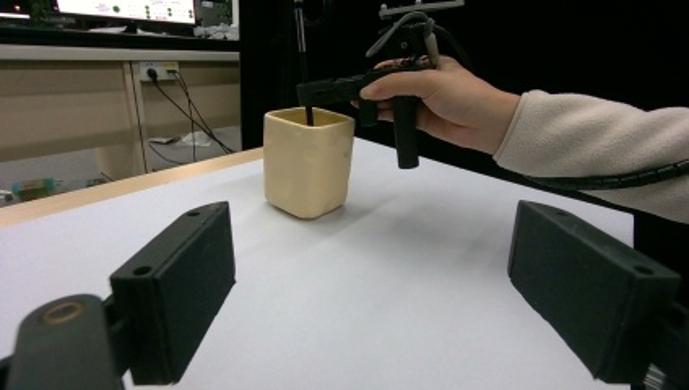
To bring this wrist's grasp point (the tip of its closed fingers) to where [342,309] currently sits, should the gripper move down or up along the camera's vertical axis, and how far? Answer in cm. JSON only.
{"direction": "down", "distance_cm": 8.4}

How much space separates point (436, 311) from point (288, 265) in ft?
0.445

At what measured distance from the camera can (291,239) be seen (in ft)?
1.205

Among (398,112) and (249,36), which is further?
(249,36)

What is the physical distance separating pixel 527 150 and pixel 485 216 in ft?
0.535

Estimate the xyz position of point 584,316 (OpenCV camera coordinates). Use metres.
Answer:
(0.050, 0.025, 0.073)

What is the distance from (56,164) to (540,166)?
215.0cm

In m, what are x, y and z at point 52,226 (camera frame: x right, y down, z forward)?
(-0.287, 0.031, 0.344)

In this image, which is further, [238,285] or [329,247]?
[329,247]

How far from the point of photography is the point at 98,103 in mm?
1360

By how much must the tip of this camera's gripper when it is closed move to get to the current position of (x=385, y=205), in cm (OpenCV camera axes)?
(4.4, 0.6, 34.8)

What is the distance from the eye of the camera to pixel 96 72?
4.297 feet

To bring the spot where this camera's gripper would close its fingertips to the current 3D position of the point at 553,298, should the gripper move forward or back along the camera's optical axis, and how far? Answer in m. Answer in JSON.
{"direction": "back", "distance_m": 0.031}

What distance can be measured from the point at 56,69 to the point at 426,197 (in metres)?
1.399

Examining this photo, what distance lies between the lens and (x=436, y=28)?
13.02 inches

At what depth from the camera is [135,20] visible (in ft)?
5.350

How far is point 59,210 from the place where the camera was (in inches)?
15.88

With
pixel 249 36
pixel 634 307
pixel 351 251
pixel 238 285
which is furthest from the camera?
pixel 249 36

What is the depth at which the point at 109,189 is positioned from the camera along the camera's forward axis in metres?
0.467

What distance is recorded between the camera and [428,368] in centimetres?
23.9

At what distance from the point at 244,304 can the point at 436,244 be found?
0.698ft

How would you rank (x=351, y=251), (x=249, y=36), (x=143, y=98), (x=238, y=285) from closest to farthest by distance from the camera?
(x=238, y=285) → (x=351, y=251) → (x=249, y=36) → (x=143, y=98)

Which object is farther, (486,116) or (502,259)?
(502,259)

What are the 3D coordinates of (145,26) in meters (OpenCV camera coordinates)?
(-0.952, -0.806, 1.673)

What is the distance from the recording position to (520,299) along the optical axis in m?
0.312

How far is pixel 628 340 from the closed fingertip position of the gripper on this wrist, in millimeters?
68

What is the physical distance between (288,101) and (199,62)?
48.5 cm
